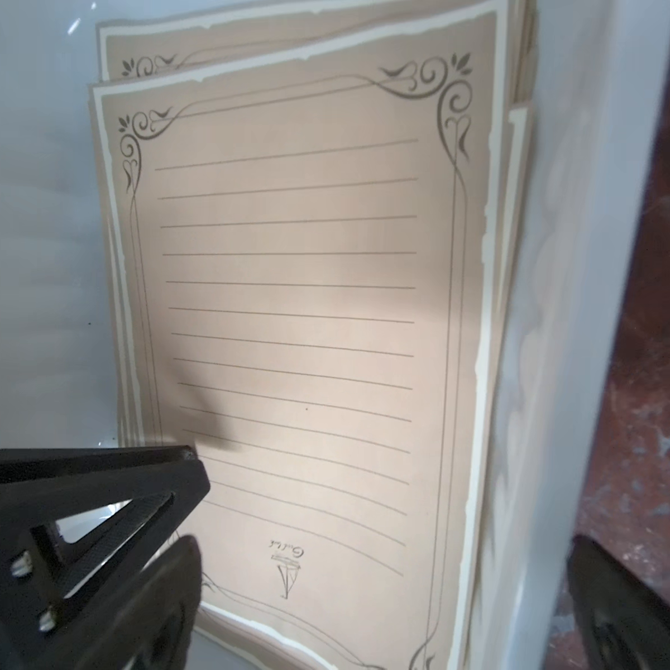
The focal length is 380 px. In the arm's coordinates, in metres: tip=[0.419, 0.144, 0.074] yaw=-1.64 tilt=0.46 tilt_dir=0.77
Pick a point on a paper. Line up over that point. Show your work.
Paper: at (302, 173)
Spot straight below the gripper: (434, 452)
Gap right in the picture: about -0.056 m
Gap up in the picture: about 0.101 m
Picture right, in the arm's axes = (cos(yaw), sin(yaw)) = (cos(-1.64), sin(-1.64)) = (-0.069, -0.998)
Picture up, in the arm's axes = (-sin(yaw), cos(yaw)) = (0.998, -0.069)
Move = gap right * picture right + gap up * picture up = -0.056 * (-0.069, -0.998) + 0.101 * (0.998, -0.069) = (0.105, 0.049) m
Goal = tip + move = (0.419, 0.144) + (0.105, 0.049) = (0.524, 0.193) m
Length of the move = sqrt(0.105^2 + 0.049^2) = 0.116 m
Lined up already (within 0.02 m)? 0.116 >= 0.02, so no
